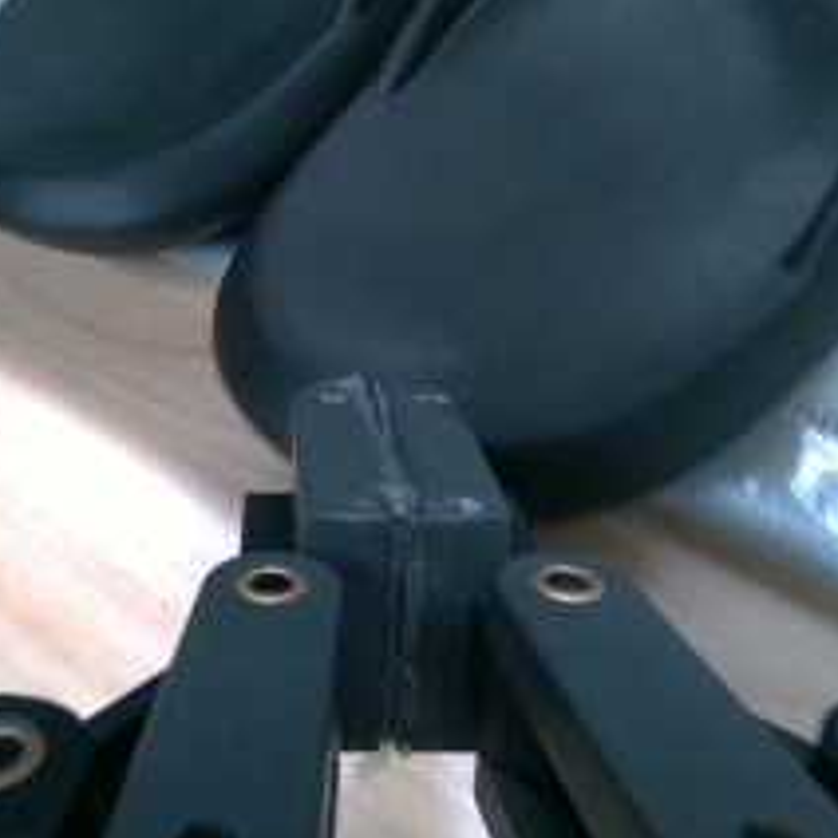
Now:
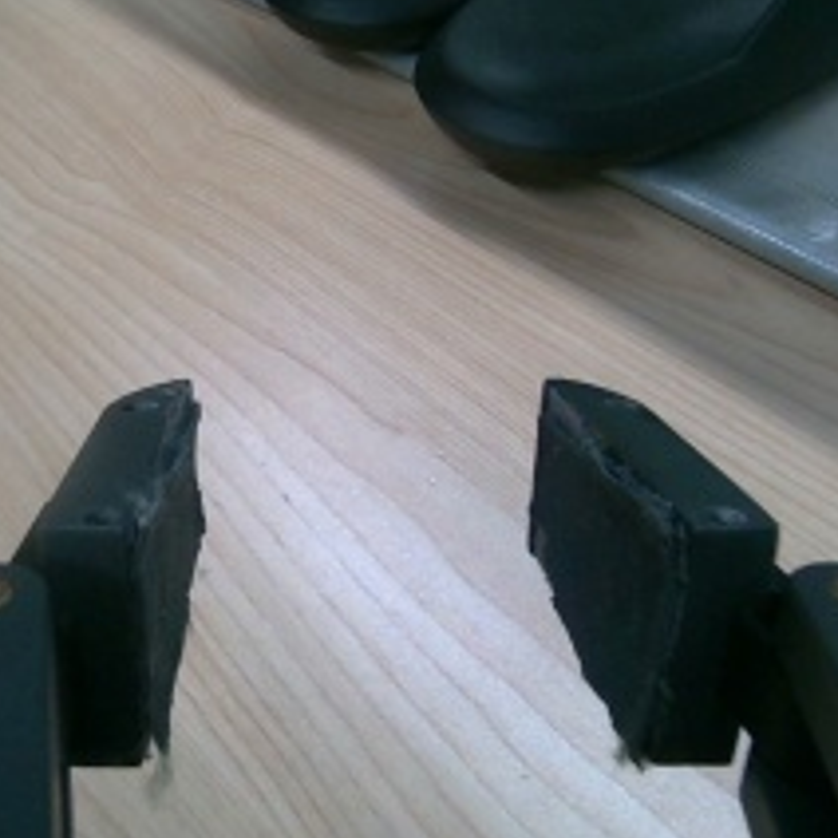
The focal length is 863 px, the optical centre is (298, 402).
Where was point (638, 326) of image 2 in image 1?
hidden
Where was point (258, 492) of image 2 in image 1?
out of view
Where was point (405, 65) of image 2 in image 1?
[208, 263]
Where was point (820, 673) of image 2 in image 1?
on the gripper
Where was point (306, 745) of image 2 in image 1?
out of view
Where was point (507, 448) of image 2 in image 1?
out of view
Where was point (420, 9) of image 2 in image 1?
[212, 188]
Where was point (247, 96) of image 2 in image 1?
out of view
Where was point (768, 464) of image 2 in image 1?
out of view
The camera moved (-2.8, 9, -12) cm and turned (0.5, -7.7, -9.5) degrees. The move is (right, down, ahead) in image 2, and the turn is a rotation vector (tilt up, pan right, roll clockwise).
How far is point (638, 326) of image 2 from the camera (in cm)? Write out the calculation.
Match in image 1: hidden, so can't triangulate
Estimated depth ~ 23.2 cm
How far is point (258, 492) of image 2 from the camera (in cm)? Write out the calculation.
Match in image 1: out of view, so can't triangulate
Estimated depth ~ 22.4 cm
